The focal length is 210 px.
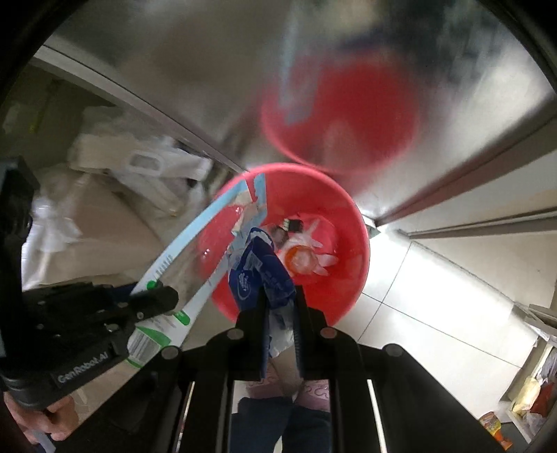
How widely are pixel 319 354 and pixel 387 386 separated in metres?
0.028

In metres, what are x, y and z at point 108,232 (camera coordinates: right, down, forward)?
(-0.304, -0.008, 0.285)

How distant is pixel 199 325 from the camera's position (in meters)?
0.525

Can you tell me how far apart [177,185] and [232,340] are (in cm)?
35.8

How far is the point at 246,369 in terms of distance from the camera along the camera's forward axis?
6.1 cm

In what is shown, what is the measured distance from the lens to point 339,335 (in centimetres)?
7.1

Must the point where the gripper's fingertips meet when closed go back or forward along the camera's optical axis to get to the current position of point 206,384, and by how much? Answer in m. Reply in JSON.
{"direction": "back", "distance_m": 0.081}

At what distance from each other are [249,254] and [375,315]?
445 mm

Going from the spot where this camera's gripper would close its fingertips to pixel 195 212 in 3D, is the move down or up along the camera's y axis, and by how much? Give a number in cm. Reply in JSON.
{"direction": "up", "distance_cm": 8.8}

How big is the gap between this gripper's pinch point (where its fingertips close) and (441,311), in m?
0.520

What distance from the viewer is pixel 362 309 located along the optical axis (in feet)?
1.509

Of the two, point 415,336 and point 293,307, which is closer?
point 293,307

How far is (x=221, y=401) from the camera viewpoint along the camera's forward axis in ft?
0.140

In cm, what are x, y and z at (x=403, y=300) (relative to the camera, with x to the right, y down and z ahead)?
(29.8, 15.5, 43.5)

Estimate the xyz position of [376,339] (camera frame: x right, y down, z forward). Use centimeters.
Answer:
(24.0, 25.7, 44.6)

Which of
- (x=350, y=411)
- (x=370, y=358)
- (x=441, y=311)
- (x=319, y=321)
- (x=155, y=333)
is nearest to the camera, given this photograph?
(x=350, y=411)

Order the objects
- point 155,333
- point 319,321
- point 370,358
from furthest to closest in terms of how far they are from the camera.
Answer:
1. point 155,333
2. point 319,321
3. point 370,358

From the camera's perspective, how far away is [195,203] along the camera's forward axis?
409 millimetres

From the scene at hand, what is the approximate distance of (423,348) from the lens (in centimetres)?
41.1

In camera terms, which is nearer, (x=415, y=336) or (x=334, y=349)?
(x=334, y=349)

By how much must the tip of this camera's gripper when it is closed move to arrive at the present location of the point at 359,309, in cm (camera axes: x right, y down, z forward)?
(18.6, 13.8, 33.3)

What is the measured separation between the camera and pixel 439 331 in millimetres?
402

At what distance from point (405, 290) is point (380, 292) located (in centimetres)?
6.6

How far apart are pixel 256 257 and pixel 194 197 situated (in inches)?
13.06

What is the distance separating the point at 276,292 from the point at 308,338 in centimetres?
3.3

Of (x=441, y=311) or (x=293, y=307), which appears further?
(x=441, y=311)

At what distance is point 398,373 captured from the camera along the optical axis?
0.049 meters
